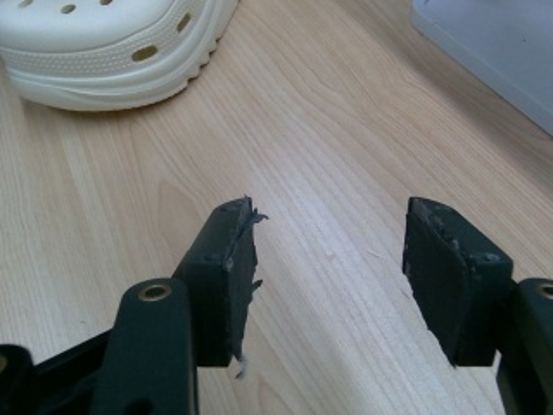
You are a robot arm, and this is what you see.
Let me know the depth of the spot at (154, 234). approx. 8.4 inches
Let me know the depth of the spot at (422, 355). approx. 6.6 inches
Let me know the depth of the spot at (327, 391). approx. 6.5 inches
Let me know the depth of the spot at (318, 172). approx. 8.8 inches
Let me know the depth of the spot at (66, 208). approx. 8.9 inches
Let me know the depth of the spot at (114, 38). approx. 8.8 inches
